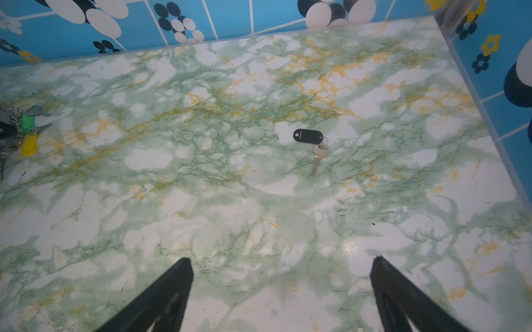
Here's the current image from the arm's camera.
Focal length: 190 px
Operator: The small silver metal key at (322, 149) — how far ahead of the fingertips along the approach axis?
Robot: approximately 0.208 m
Operator: how far in front of the tool tip is the black oblong tag, along the approach
Robot: approximately 0.226 m
Operator: Tell me whether the small silver metal key at (322, 149) is left or right of the end effector.
Robot: right
Operator: If the jaws kept going straight ahead, would they pass within 0.02 m of the black oblong tag? Reply YES or NO.
Robot: NO
